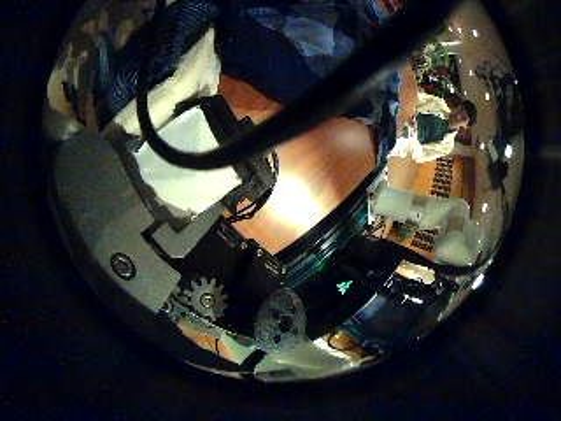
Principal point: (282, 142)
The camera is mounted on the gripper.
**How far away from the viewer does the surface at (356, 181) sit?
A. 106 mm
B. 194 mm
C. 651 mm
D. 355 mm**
B

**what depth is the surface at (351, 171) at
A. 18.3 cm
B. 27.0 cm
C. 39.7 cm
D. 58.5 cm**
A

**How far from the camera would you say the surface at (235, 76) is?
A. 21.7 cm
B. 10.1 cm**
B

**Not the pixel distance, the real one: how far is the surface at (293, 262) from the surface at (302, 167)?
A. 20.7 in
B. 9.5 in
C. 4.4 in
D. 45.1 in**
B

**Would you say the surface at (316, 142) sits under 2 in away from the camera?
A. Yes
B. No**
B

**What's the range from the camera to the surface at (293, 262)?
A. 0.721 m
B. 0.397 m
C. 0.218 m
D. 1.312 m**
C

